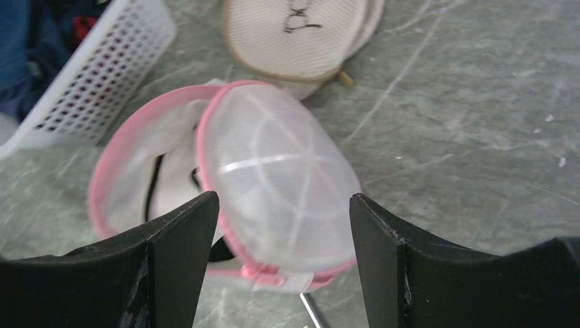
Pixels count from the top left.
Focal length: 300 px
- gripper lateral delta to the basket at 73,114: 23.6 cm to the left
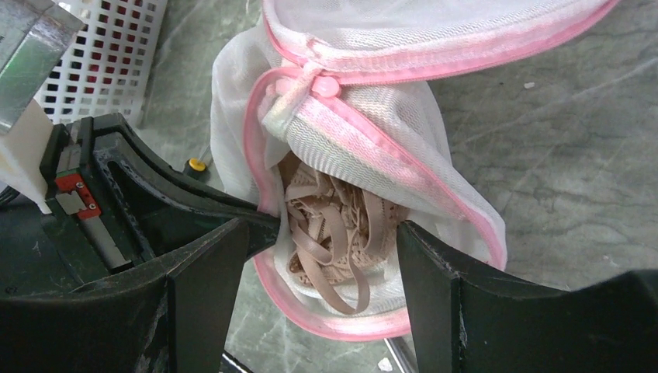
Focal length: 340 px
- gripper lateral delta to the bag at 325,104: 0.2 cm to the right
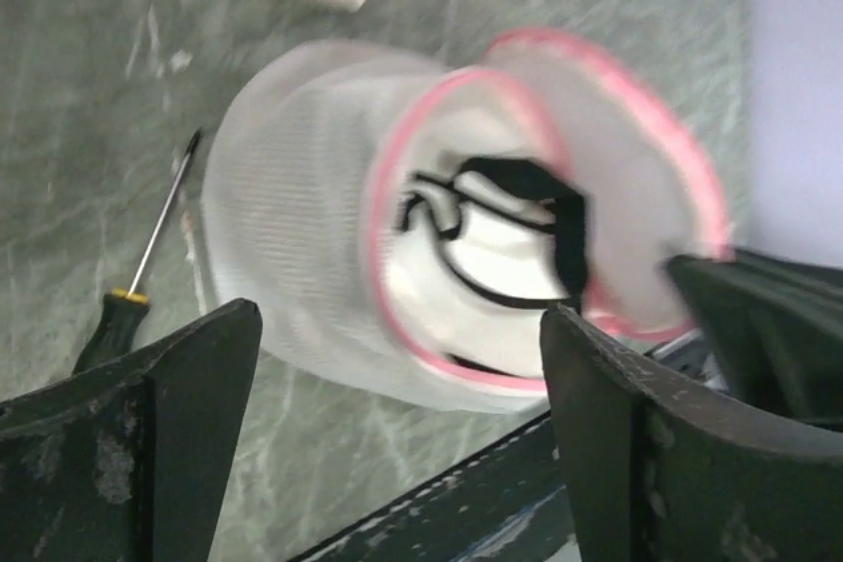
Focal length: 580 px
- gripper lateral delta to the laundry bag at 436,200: 1.2 cm to the right
